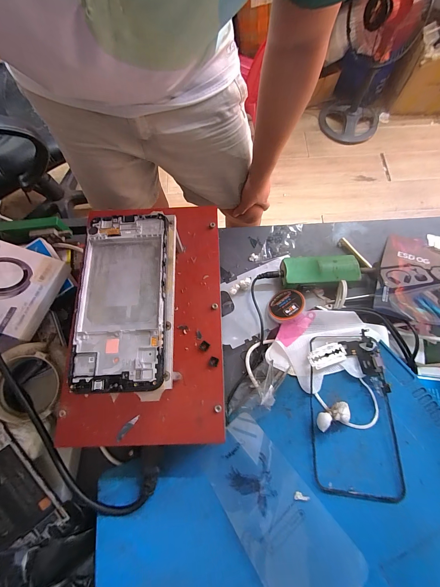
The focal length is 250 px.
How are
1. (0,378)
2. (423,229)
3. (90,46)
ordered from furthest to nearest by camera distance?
(423,229) > (0,378) > (90,46)

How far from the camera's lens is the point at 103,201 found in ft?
2.037

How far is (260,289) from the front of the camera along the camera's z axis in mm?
360

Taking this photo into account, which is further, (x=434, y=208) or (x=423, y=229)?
(x=434, y=208)

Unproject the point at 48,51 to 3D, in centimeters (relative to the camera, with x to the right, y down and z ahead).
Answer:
(-15.4, -21.7, 22.7)

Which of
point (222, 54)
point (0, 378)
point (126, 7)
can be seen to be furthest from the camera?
point (222, 54)

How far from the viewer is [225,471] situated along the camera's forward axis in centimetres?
26.6

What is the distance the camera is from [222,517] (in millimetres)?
240

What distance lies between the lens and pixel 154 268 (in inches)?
8.91

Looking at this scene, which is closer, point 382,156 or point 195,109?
point 195,109

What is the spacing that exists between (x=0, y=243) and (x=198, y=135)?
1.265ft

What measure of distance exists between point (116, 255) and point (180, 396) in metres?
0.147

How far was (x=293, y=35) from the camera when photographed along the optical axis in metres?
0.328

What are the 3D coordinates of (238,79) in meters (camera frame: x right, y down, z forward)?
(0.033, -0.392, 0.464)

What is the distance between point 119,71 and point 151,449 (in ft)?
1.297

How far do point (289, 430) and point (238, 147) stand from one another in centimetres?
53.6

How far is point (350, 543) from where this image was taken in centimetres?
20.1

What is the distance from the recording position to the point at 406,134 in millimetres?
1480

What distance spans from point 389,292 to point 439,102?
179.3 centimetres

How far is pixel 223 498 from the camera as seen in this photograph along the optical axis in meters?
0.250

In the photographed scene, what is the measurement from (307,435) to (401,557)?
4.03 inches

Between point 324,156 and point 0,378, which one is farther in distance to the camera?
point 324,156

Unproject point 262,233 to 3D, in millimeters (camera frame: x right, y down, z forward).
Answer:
(65, -92, 393)
